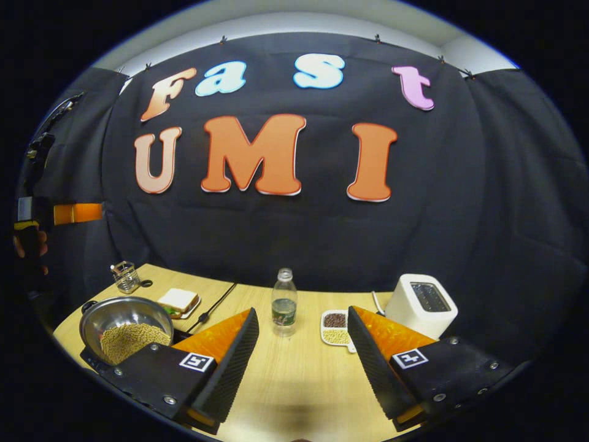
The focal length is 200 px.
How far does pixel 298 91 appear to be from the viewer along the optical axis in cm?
48.5

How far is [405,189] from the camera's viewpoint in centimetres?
53.8

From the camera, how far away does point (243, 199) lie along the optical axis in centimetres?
64.0

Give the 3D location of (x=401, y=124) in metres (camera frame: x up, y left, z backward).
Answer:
(0.326, -0.304, -0.464)

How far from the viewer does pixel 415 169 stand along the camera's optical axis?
50.9 centimetres

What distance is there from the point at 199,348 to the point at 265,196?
57.6 centimetres

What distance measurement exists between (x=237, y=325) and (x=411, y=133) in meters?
0.638

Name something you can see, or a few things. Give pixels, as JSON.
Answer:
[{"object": "worktop", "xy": [299, 374]}, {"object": "pot", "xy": [124, 326]}]

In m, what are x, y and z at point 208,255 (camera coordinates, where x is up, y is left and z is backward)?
(-0.149, 0.346, -0.754)

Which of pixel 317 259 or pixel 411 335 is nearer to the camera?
pixel 411 335

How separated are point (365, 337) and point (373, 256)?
0.600 m

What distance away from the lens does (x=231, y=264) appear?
750 millimetres

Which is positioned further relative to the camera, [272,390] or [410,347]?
[272,390]

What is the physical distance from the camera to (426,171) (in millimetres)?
502

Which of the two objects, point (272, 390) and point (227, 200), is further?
point (227, 200)

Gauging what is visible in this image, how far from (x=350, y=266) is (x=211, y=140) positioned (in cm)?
68.2

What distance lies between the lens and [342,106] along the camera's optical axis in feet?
1.570

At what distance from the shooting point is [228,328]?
10.0 centimetres
